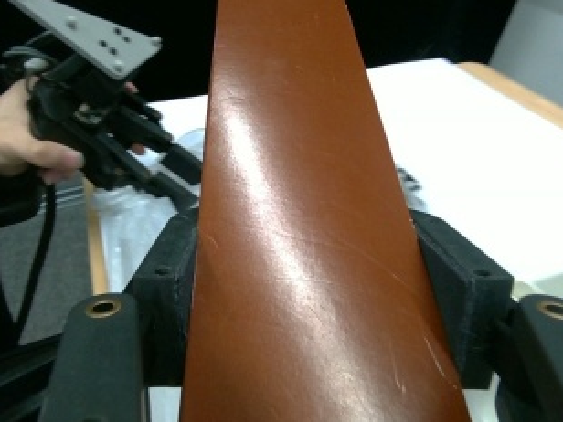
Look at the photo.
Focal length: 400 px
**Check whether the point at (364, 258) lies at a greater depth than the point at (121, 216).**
No.

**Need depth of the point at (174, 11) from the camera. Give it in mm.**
1059 mm.

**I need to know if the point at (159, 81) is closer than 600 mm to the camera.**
No.

